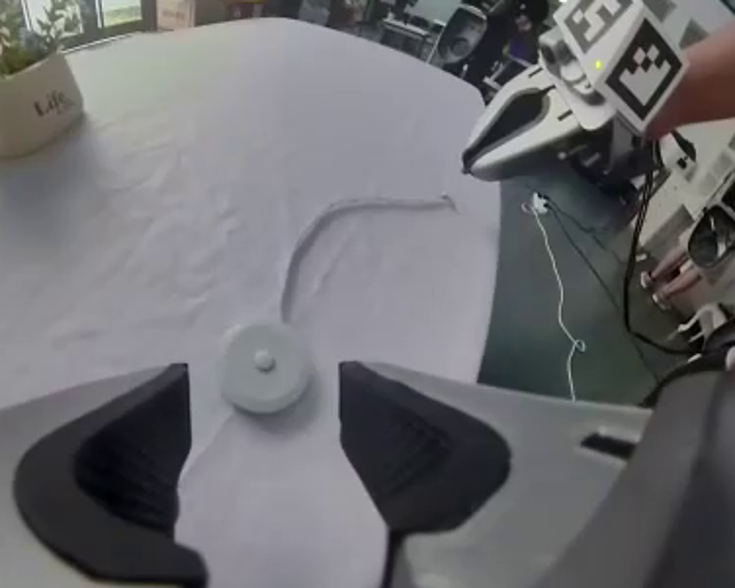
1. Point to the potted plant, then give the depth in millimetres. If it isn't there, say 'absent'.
(14,94), 92 millimeters
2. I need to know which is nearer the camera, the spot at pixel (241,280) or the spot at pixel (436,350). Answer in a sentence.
The spot at pixel (241,280) is the nearer one.
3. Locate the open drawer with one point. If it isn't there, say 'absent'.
absent
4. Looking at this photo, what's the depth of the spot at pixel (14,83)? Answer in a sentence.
Its depth is about 86 millimeters.
